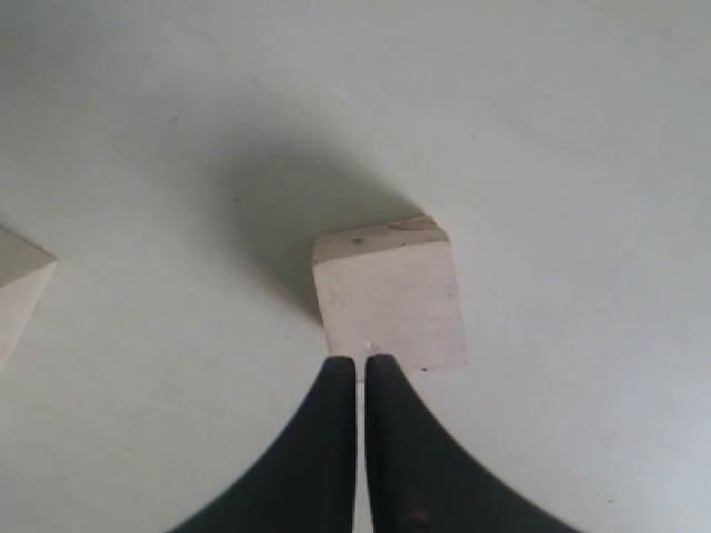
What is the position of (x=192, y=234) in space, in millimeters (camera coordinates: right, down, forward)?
(-56, -4, 190)

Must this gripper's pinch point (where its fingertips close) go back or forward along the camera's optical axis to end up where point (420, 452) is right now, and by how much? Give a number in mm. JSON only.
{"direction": "back", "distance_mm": 41}

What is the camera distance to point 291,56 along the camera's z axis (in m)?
0.179

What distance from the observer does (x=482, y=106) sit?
18.5 centimetres

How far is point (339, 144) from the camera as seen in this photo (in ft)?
0.609

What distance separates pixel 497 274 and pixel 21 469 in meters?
0.191

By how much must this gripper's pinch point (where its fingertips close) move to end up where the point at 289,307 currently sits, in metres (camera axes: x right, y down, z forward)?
(-0.025, -0.012, 0.077)

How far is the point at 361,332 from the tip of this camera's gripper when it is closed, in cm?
3.9

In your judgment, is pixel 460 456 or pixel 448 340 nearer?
pixel 460 456

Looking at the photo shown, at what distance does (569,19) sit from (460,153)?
0.054 metres

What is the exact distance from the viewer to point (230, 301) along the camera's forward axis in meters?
0.196

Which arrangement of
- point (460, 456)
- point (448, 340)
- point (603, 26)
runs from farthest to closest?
point (603, 26) > point (448, 340) > point (460, 456)

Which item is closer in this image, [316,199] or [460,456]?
[460,456]

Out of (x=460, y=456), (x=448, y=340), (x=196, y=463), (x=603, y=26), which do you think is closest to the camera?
(x=460, y=456)

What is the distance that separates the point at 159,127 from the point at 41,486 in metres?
0.143

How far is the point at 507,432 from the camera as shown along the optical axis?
8.26 inches

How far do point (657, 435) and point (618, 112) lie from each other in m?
0.124

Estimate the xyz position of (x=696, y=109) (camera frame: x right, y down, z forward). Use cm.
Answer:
(11.6, -4.6, 18.7)

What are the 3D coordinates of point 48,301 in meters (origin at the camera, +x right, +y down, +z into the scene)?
(-0.107, 0.019, 0.194)

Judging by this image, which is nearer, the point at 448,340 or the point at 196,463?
the point at 448,340

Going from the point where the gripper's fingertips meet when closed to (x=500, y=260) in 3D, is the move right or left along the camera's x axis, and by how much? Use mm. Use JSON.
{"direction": "right", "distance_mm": 51}

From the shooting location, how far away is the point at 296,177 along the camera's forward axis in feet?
0.615

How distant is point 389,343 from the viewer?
159 millimetres

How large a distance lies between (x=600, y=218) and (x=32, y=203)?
0.640 feet

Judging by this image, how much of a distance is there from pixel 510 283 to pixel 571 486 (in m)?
0.087

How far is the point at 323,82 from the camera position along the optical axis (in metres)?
0.181

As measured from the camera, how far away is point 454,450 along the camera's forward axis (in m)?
0.080
